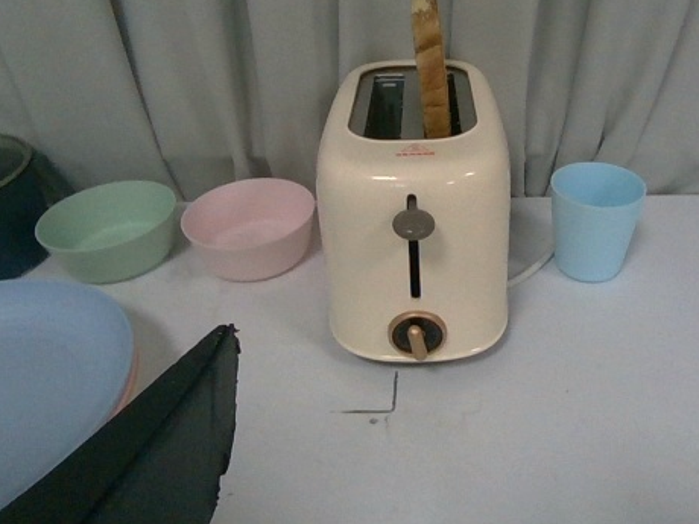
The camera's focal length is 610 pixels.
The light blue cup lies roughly 40.1 centimetres from the fingertips.
